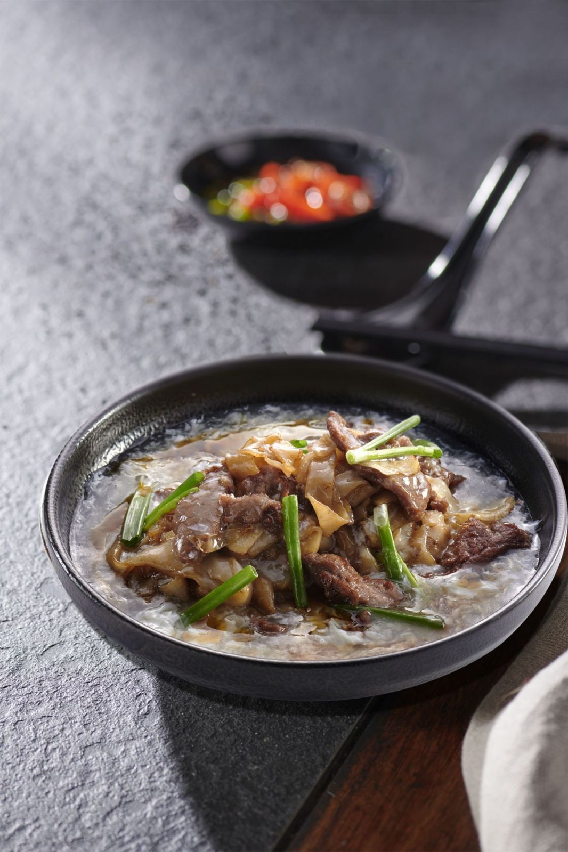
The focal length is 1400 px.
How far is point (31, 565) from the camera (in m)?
0.624
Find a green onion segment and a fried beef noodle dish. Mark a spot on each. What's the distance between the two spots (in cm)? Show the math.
Green onion segment: at (294, 549), depth ≈ 55.5 cm
Fried beef noodle dish: at (303, 536), depth ≈ 56.1 cm
Gap in the image plane ≈ 0.6 cm
Depth gap = 56.1 - 55.5 = 0.6 cm
Distance = sqrt(gap in the image plane^2 + depth gap^2) = sqrt(0.6^2 + 0.6^2) = 0.8 cm
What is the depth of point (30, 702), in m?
0.566
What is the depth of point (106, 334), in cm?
79.5
